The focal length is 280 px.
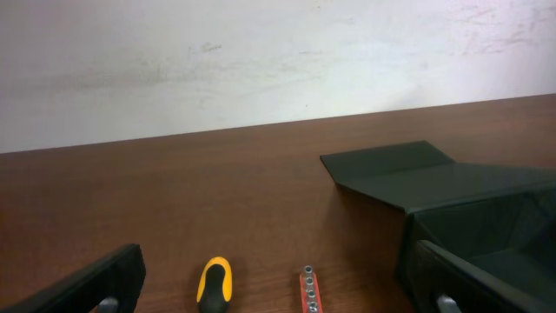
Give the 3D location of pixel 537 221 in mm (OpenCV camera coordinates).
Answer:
(258, 64, 278)

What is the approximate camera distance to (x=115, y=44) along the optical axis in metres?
0.51

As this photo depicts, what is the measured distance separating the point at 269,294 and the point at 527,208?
10.27 inches

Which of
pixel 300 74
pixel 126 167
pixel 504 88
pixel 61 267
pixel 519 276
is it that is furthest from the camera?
pixel 504 88

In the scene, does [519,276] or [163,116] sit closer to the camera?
[519,276]

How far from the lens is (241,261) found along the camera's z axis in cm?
30.5

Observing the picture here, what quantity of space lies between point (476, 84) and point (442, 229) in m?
0.55

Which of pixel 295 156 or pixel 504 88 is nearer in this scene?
pixel 295 156

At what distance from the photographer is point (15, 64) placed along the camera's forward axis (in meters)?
0.50

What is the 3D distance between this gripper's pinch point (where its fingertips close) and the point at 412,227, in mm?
191

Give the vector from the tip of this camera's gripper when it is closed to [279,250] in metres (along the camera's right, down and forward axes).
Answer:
(0.001, 0.071, 0.220)

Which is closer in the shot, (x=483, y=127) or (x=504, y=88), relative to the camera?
(x=483, y=127)

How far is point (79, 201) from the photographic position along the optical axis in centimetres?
41.4

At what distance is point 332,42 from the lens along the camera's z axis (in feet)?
1.84

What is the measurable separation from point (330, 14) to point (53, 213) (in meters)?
0.56

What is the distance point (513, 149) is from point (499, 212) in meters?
0.29

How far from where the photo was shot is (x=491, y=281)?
0.213 feet

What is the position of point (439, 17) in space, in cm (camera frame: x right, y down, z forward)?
(32.5, -28.3, 56.7)

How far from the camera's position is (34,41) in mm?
486

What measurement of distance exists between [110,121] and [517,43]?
0.89 metres

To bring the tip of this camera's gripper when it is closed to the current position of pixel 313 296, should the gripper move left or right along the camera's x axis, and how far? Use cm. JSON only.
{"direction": "right", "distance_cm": 3.1}

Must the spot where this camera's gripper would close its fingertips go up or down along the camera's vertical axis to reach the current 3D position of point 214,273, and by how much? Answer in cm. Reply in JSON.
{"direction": "down", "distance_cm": 7.3}

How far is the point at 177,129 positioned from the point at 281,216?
1.145 feet

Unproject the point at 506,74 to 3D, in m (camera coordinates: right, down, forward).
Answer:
(0.528, -0.193, 0.648)

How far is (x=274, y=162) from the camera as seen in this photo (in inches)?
19.02

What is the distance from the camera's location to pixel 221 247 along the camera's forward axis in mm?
324

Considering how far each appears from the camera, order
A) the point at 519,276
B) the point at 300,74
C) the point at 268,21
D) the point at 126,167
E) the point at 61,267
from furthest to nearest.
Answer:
1. the point at 300,74
2. the point at 268,21
3. the point at 126,167
4. the point at 61,267
5. the point at 519,276
